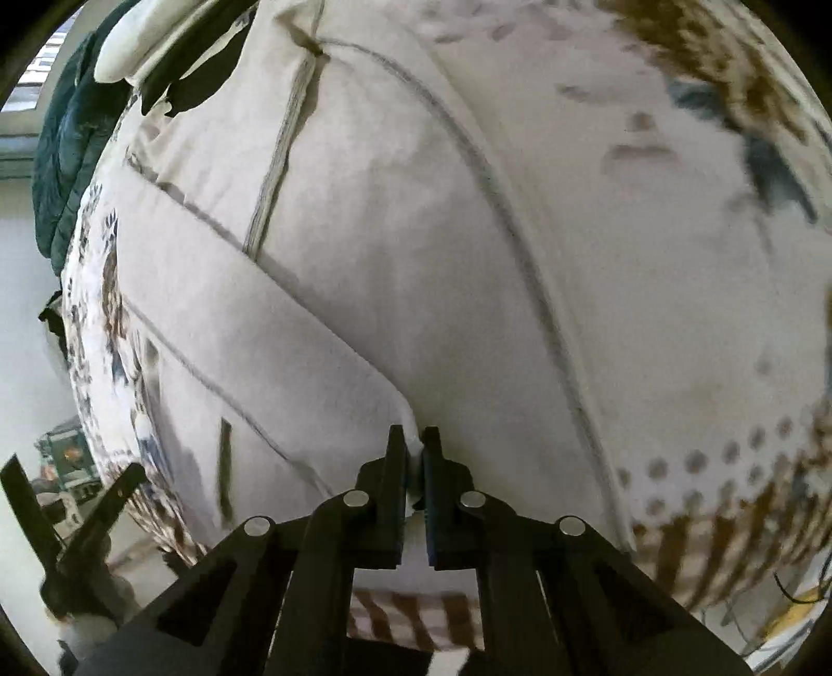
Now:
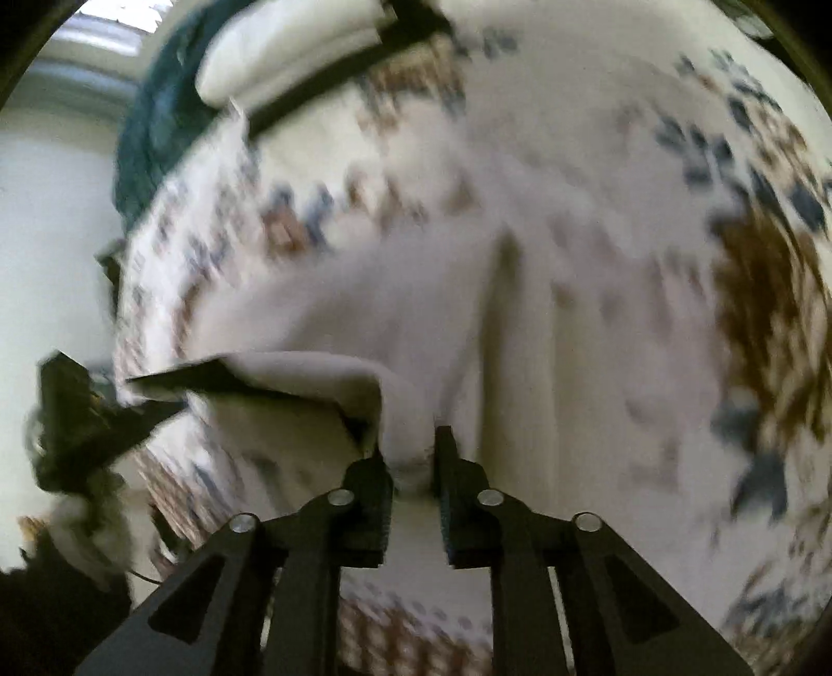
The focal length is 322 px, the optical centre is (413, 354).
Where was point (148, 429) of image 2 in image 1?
moved
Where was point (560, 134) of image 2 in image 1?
out of view
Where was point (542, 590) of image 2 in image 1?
on the gripper
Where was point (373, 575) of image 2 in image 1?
hidden
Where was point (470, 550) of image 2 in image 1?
on the gripper
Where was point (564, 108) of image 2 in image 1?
out of view
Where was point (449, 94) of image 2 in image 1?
out of view
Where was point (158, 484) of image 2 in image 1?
[139, 510]
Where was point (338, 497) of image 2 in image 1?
on the gripper
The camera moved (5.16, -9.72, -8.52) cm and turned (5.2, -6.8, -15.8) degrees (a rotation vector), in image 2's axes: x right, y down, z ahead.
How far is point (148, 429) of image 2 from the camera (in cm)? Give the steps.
Match in image 1: it moved, so can't triangulate
Estimated depth ≈ 22.3 cm
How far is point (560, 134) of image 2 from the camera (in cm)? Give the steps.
Match in image 1: out of view, so can't triangulate
Estimated depth ≈ 16.6 cm
